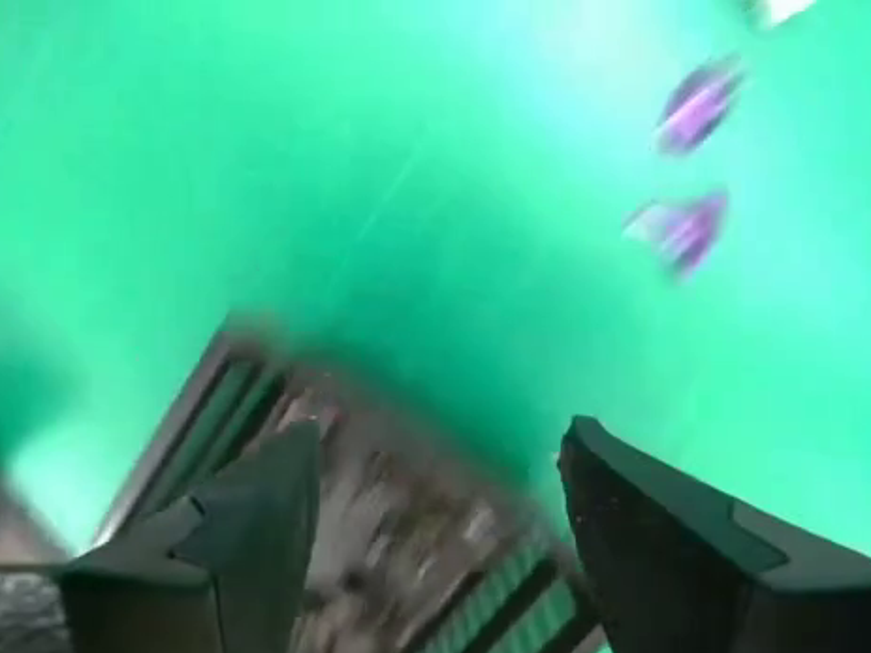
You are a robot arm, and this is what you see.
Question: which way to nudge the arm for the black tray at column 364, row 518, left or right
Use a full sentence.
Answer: The side of the gripper that the black tray at column 364, row 518 is on is the left.

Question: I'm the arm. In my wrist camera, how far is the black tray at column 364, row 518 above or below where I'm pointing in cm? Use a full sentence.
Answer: In the end effector frame, the vertical misalignment between the approach axis and the black tray at column 364, row 518 is 6.5 centimeters down.

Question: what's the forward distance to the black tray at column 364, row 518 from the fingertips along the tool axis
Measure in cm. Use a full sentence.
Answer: Only counting the approach direction, the black tray at column 364, row 518 is forward of the fingertip plane by 6.6 centimeters.

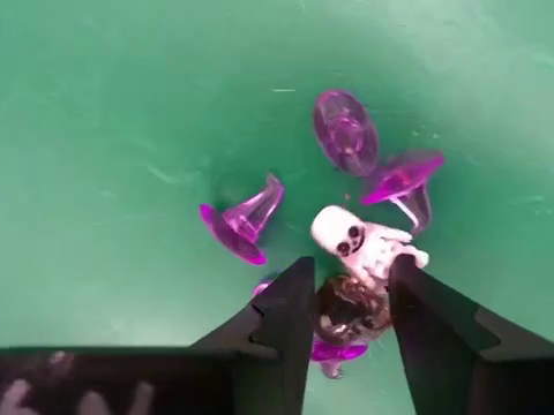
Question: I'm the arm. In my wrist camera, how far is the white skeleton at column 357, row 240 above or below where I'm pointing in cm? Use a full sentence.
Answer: In the end effector frame, the vertical misalignment between the approach axis and the white skeleton at column 357, row 240 is 1.4 centimeters up.

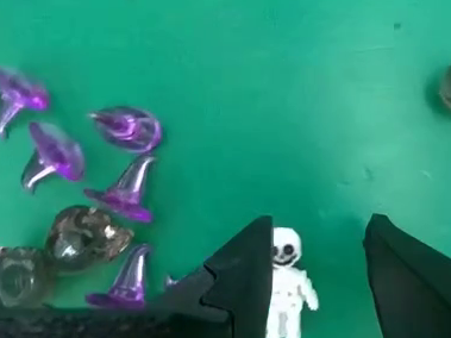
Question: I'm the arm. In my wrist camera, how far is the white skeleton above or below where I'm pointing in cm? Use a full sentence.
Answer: In the end effector frame, the vertical misalignment between the approach axis and the white skeleton is 2.1 centimeters down.

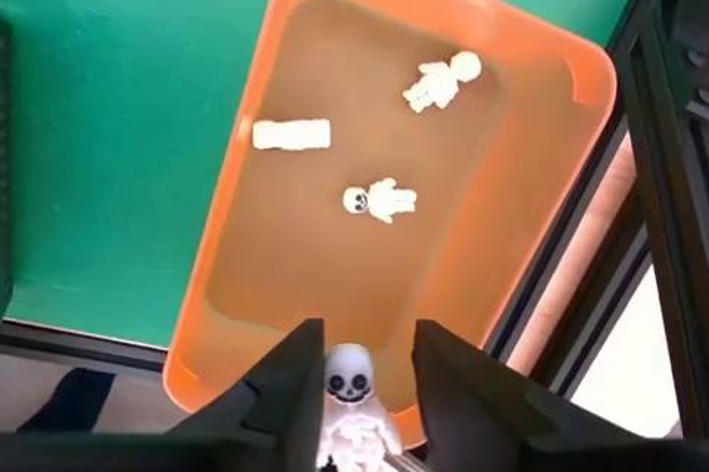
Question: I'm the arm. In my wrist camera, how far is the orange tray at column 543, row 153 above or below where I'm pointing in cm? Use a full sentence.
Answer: In the end effector frame, the vertical misalignment between the approach axis and the orange tray at column 543, row 153 is 2.7 centimeters up.

